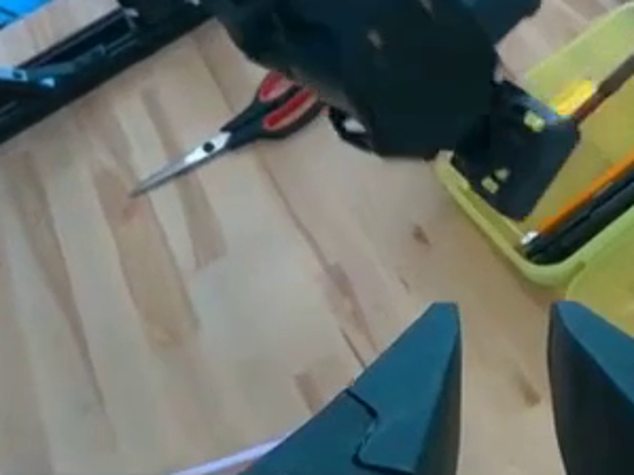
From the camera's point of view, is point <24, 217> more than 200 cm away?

nope

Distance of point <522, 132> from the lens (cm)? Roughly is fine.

approximately 31 cm

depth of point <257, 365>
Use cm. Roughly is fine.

approximately 51 cm

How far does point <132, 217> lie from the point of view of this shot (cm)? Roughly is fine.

approximately 63 cm

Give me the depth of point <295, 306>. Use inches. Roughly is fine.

approximately 20 in

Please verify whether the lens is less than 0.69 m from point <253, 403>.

yep

